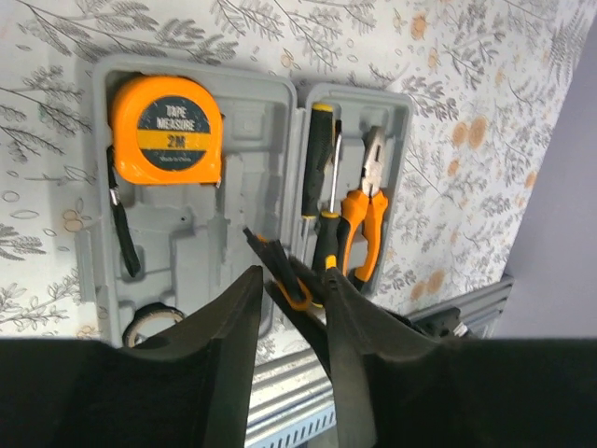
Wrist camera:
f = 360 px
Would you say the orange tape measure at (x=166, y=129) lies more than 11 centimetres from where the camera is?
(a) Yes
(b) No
(a) Yes
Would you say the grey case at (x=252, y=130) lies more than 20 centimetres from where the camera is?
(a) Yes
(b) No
(a) Yes
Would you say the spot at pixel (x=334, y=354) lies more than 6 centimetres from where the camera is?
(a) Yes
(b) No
(a) Yes
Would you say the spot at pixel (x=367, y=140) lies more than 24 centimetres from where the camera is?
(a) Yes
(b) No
(a) Yes
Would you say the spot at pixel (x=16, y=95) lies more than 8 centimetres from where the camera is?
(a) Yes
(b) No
(a) Yes
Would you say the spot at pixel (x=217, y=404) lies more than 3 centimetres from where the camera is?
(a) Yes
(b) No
(a) Yes
